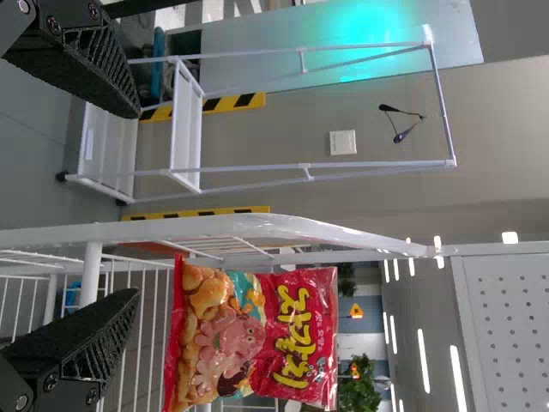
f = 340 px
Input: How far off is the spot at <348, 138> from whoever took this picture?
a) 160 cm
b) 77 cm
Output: a
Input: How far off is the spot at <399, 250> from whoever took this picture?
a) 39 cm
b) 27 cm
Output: a
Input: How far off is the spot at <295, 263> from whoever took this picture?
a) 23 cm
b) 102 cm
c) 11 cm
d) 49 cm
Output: d
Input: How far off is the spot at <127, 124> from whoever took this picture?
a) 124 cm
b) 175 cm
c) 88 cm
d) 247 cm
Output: b
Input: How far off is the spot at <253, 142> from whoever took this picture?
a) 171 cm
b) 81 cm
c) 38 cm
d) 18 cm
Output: a
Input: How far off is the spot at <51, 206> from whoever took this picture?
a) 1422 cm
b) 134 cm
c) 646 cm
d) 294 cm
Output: b
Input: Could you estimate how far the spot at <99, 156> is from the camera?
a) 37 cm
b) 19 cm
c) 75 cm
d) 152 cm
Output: d
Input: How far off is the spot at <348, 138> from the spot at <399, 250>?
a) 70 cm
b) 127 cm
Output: b
